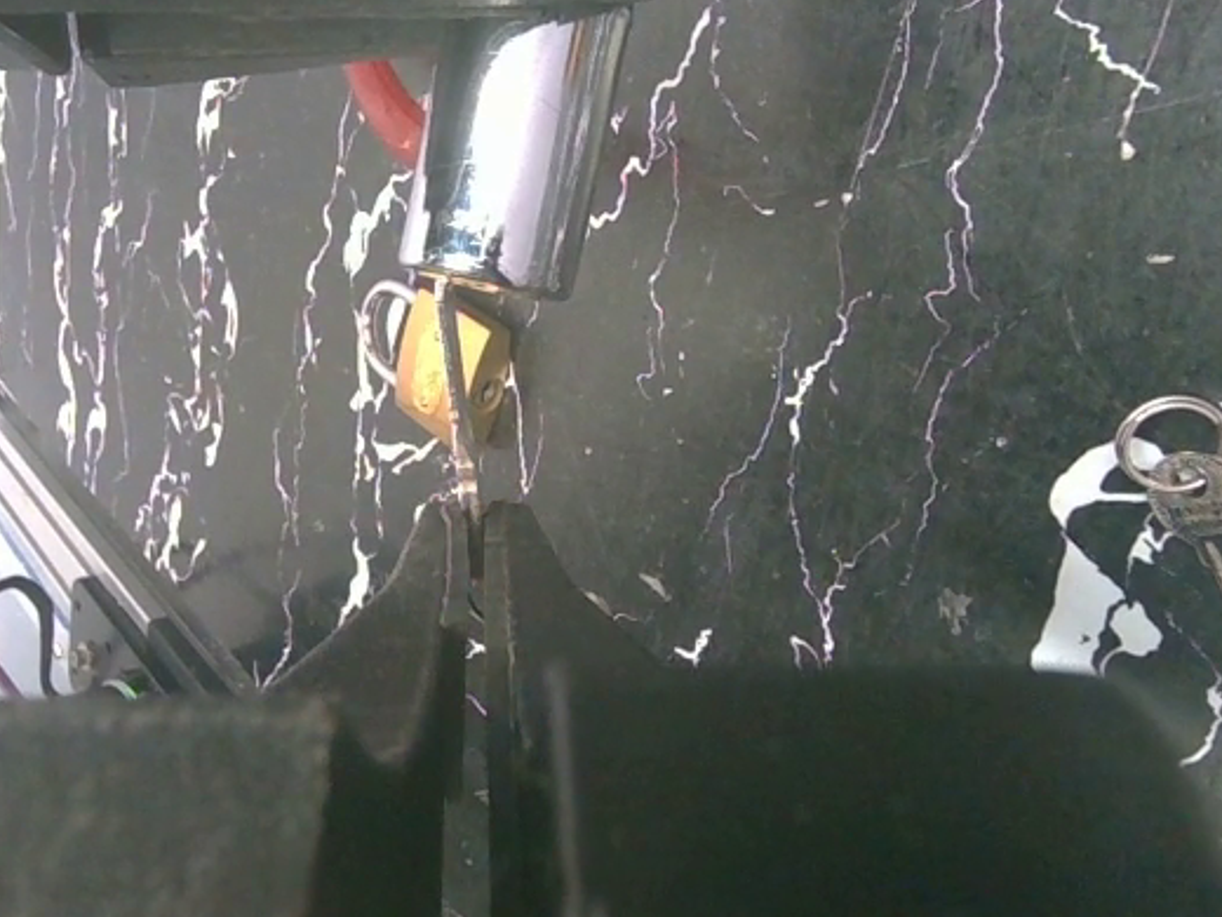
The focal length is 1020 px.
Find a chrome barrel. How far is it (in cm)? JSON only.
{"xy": [515, 146], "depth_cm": 13.0}
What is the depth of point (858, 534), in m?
0.199
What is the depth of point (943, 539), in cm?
18.6
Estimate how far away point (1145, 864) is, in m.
0.030
